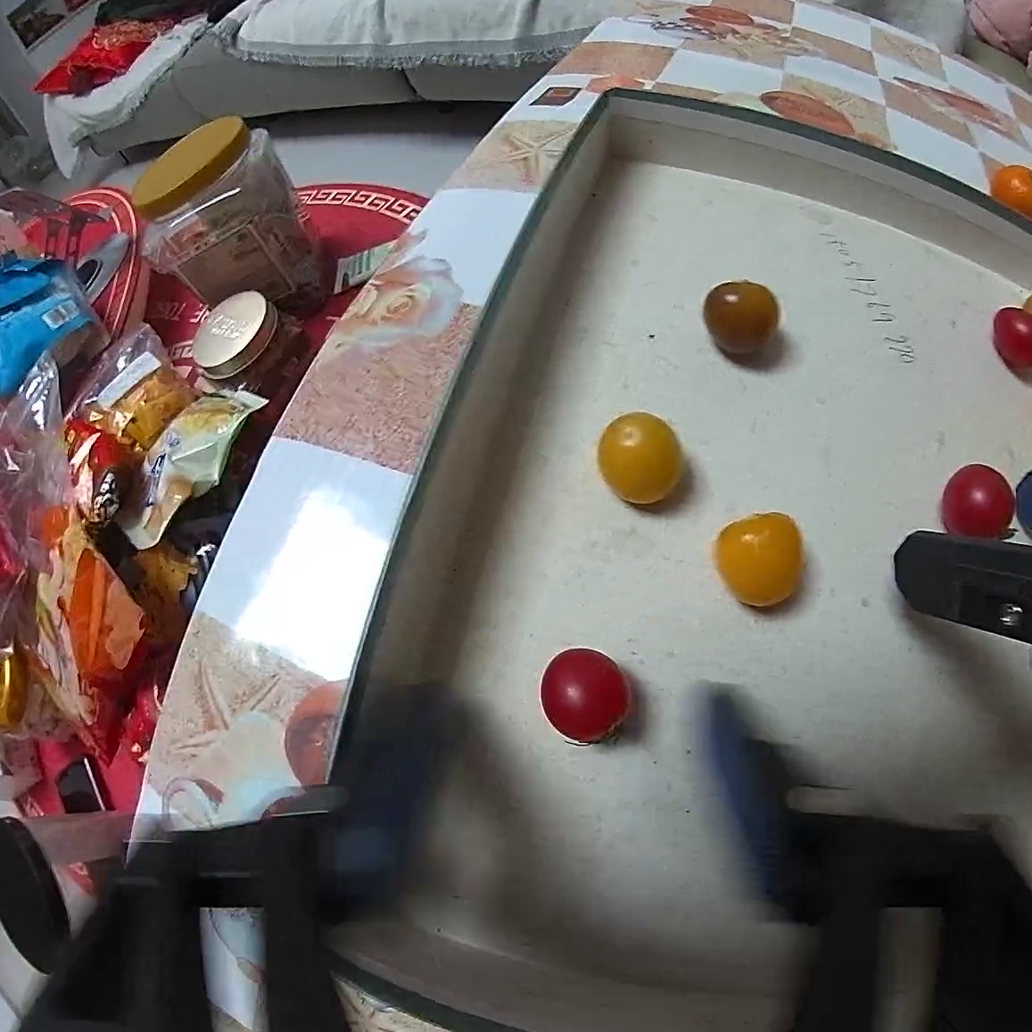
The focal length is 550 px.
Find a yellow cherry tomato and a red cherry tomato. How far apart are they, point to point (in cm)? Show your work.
Yellow cherry tomato: at (759, 556), depth ≈ 12.0 cm
Red cherry tomato: at (977, 503), depth ≈ 11.6 cm
Difference in the image plane ≈ 6.6 cm
Depth difference = 12.0 − 11.6 = 0.4 cm
Distance = √(difference in the image plane² + depth difference²) = √(6.6² + 0.4²) = 6.6 cm
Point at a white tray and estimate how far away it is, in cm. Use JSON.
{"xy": [581, 914], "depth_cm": 11.4}
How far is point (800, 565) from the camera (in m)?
0.12
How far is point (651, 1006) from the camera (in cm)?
9.9
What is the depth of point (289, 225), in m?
0.36
